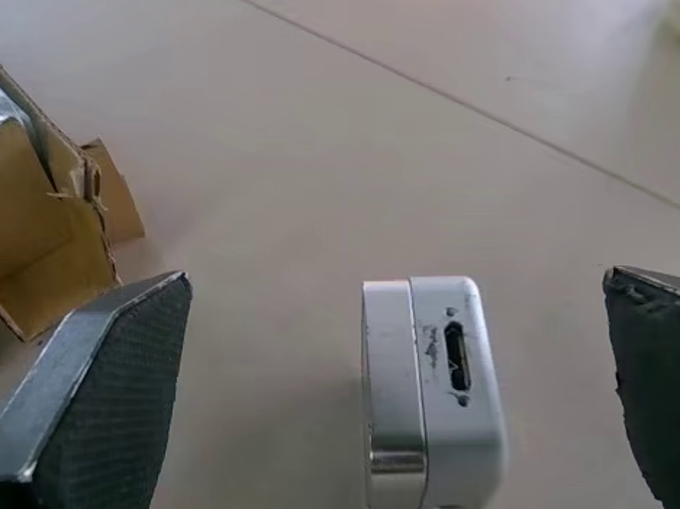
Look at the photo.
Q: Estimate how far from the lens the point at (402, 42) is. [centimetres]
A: Maybe 22.5 centimetres.
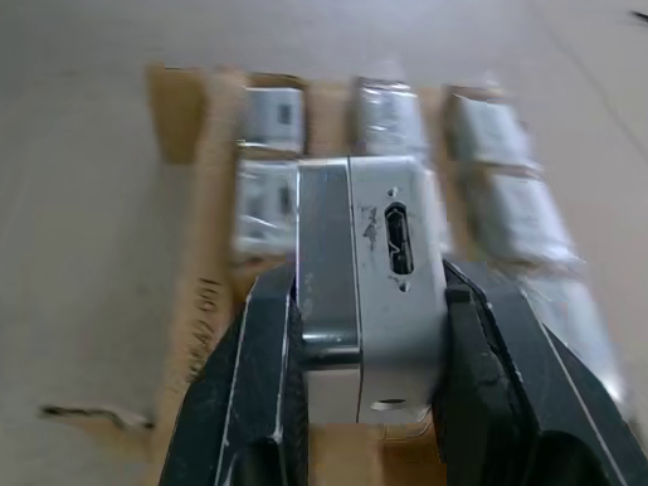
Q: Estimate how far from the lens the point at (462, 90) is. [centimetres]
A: Maybe 22.9 centimetres.
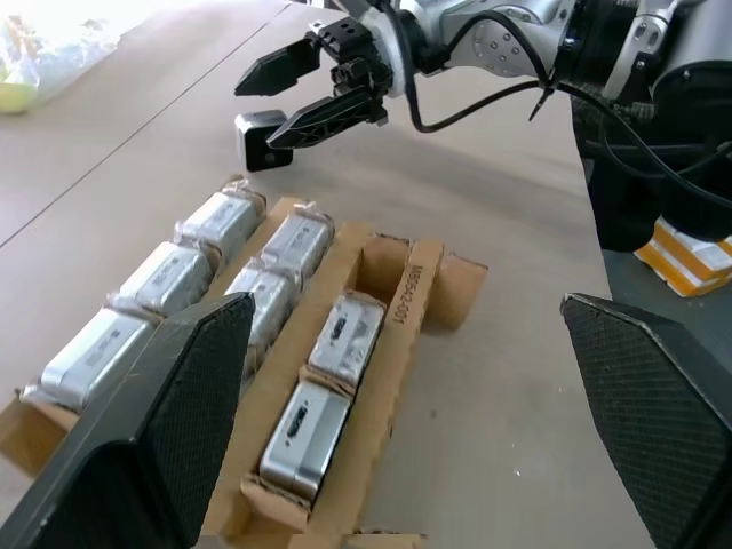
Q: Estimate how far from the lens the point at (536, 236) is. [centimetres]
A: Maybe 33.8 centimetres.
